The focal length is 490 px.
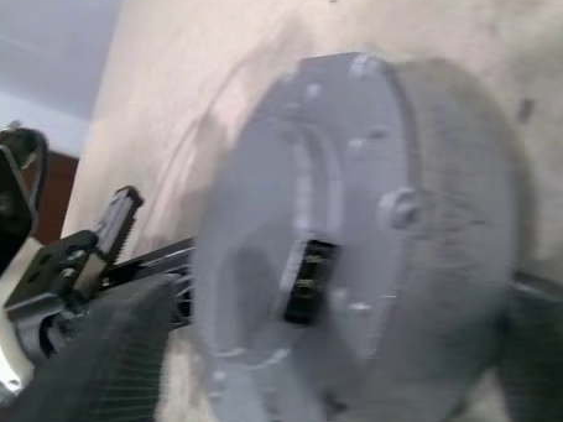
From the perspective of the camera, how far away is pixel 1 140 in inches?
7.56

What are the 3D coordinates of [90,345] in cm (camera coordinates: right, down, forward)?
(-2.8, 2.0, 7.0)

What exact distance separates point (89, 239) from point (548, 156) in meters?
0.173

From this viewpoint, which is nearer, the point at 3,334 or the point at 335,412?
the point at 335,412

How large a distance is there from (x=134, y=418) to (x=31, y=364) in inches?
5.43

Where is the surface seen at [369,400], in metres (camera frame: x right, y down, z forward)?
(0.015, 0.032, 0.081)

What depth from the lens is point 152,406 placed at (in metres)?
0.089

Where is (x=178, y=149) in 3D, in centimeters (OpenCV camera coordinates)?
(-6.4, -3.8, 30.8)

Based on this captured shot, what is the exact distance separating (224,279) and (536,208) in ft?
0.248

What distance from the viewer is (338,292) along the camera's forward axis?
0.089 m

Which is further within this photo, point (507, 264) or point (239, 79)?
point (239, 79)

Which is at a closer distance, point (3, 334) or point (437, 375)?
point (437, 375)

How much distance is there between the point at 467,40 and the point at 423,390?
87mm

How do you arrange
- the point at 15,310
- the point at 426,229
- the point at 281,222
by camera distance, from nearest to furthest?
1. the point at 426,229
2. the point at 281,222
3. the point at 15,310

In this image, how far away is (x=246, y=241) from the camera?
12.3 centimetres

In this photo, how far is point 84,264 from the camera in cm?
19.4

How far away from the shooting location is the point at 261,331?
107mm

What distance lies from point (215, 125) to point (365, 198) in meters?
0.185

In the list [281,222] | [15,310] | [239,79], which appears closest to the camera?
[281,222]

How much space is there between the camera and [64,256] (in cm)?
19.4

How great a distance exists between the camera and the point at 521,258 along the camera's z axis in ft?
0.308

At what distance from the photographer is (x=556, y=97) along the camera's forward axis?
10.0 cm

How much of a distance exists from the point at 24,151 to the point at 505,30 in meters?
0.177
